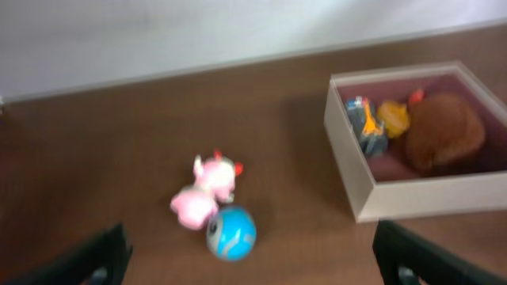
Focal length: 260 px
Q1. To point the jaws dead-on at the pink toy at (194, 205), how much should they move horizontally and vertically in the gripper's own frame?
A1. You'd move 7.4 centimeters to the left and 13.9 centimeters down.

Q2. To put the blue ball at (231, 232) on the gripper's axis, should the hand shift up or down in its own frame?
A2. You'd move down.

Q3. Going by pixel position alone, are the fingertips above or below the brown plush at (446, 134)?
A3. The fingertips appear below the brown plush at (446, 134) in the 2D image.

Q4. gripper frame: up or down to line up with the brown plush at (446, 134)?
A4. Move the gripper down.

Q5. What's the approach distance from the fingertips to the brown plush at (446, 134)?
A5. 23.1 centimeters.

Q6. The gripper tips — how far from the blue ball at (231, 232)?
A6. Around 20.4 centimeters, I'd say.

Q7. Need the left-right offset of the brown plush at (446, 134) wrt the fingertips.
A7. I'd say 24.9 centimeters to the right.

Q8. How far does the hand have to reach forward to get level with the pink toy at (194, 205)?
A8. Something like 18.3 centimeters.

